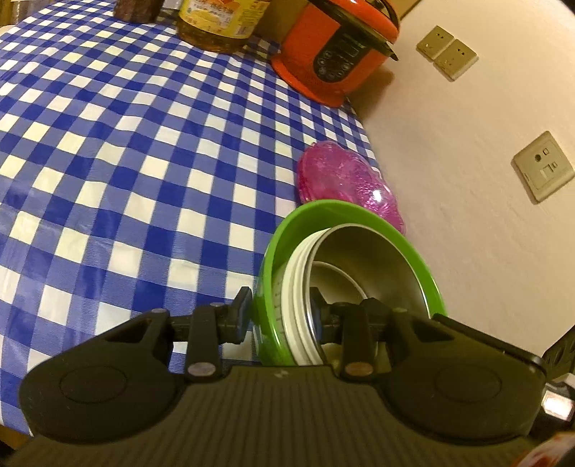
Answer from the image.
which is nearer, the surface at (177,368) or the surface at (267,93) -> the surface at (177,368)
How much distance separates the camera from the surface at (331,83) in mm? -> roughly 497 millimeters
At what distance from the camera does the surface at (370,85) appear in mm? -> roughly 619 millimeters
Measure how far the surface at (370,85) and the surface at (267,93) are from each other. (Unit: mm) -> roughly 332 millimeters
